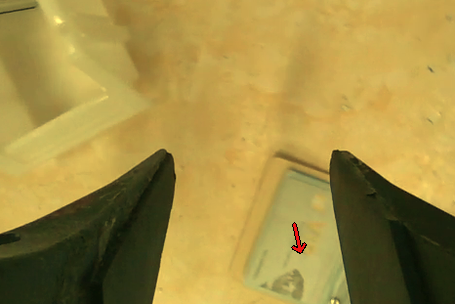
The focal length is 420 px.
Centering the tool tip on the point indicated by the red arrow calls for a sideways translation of 2.9 cm to the right.
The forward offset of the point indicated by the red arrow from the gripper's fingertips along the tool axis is 3.0 cm.
